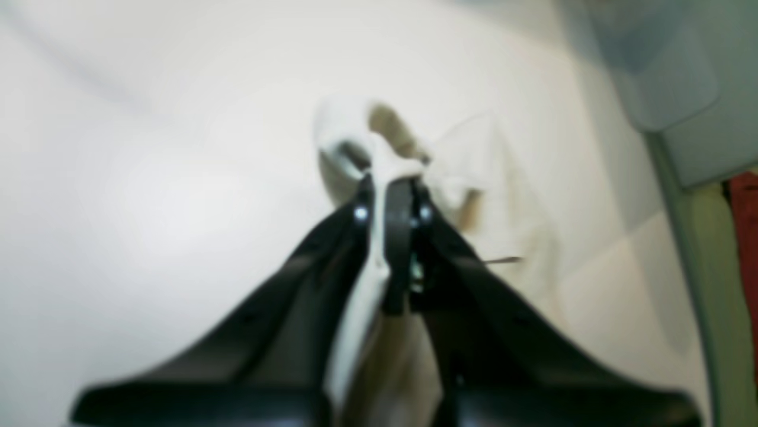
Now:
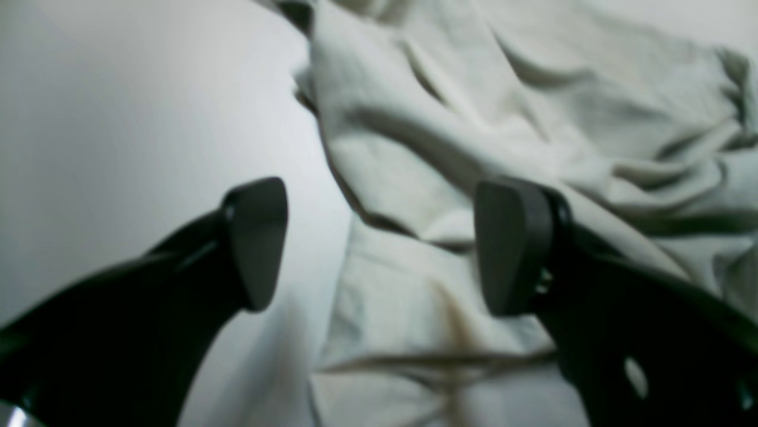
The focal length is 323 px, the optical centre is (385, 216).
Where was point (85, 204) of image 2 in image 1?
out of view
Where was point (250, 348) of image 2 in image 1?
out of view
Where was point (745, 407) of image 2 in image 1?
on the gripper
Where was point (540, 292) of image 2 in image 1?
on the gripper
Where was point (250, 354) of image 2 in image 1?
out of view
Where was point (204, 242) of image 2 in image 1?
on the gripper
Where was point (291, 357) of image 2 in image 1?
out of view
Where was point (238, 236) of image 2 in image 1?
on the gripper
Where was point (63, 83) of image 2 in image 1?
out of view
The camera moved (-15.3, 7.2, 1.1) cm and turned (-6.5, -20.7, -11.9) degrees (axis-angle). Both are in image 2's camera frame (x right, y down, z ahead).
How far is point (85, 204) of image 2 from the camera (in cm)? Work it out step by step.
In image 1: out of view, so can't triangulate
Estimated depth ≈ 19.9 cm
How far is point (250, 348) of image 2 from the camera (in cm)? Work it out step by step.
In image 1: out of view, so can't triangulate
Estimated depth ≈ 18.9 cm
